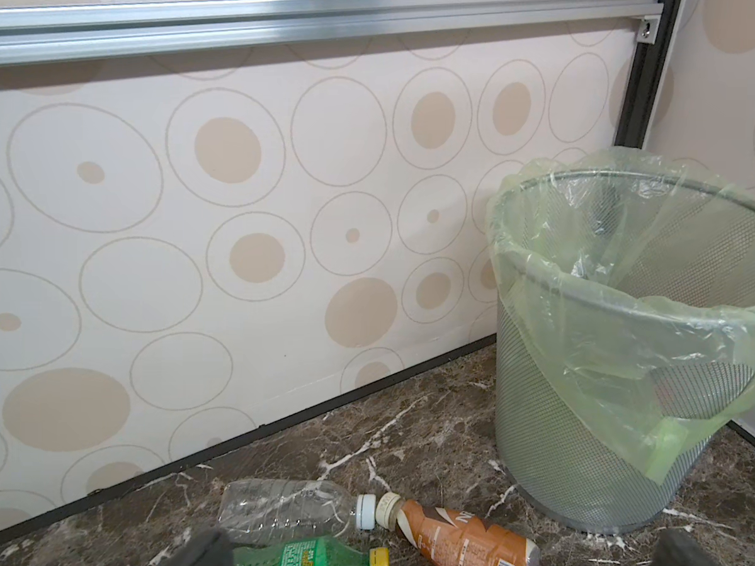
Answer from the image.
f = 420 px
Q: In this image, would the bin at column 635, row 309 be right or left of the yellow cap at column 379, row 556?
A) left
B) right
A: B
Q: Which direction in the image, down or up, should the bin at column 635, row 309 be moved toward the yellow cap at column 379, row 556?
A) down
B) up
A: A
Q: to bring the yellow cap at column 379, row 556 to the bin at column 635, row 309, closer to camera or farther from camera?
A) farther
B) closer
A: B
